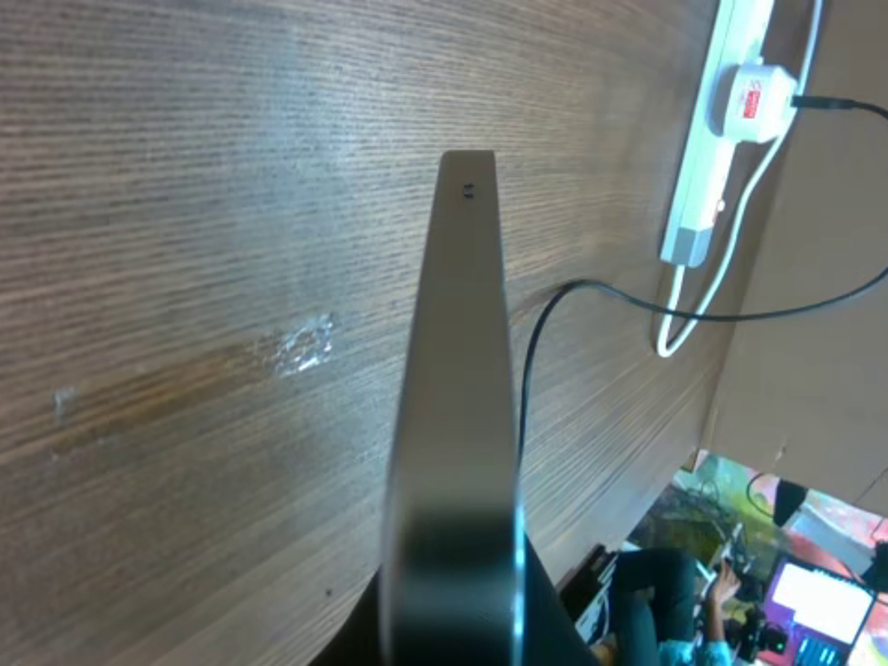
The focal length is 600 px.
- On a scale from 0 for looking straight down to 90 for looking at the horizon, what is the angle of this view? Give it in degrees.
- Approximately 56°
